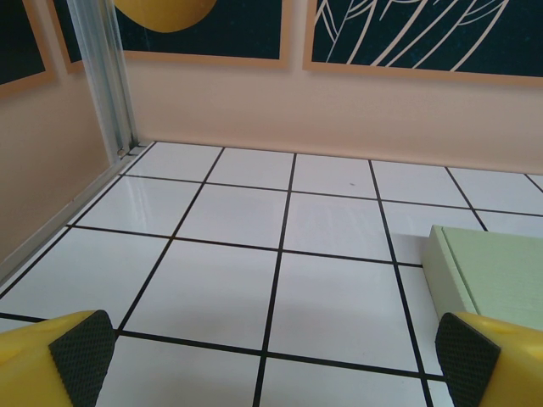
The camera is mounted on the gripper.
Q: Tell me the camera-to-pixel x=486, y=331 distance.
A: 3.0 inches
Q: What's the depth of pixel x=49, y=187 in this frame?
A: 14.9 inches
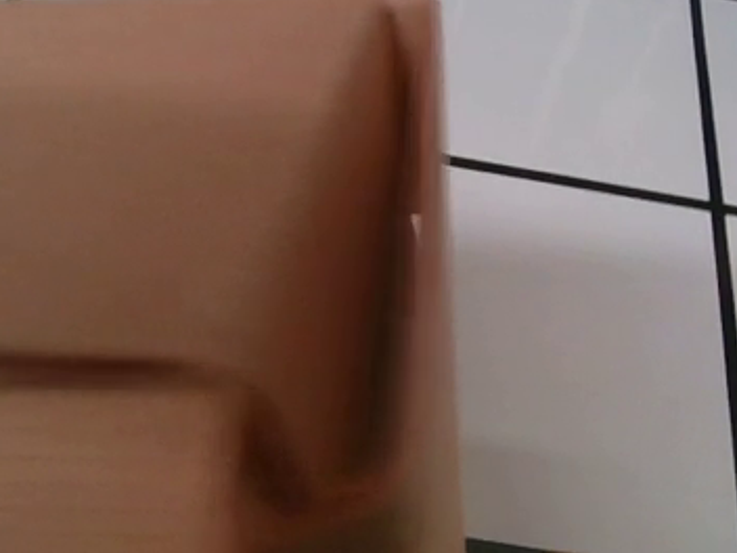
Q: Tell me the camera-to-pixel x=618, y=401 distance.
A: 6.8 inches
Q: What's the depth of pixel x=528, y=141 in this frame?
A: 8.7 inches
